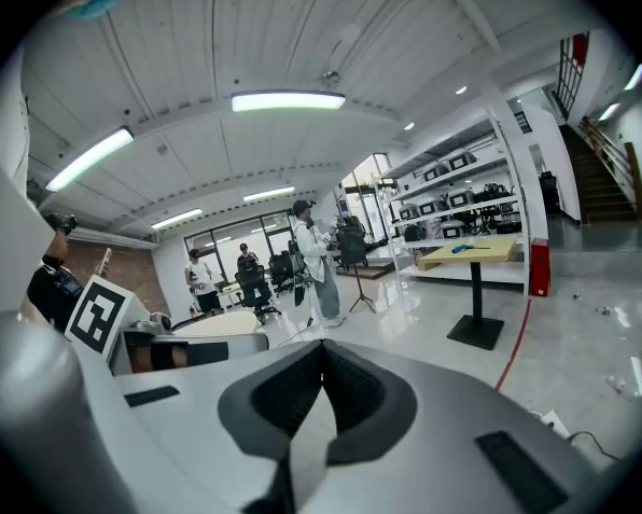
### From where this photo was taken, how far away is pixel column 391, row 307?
77.3 inches

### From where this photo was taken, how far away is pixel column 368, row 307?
86.0 inches

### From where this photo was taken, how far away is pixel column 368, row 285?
122.2 inches

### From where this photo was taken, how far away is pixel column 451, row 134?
48.8 inches

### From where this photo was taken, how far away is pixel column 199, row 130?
57.1 inches

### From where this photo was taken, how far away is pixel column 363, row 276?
142.5 inches

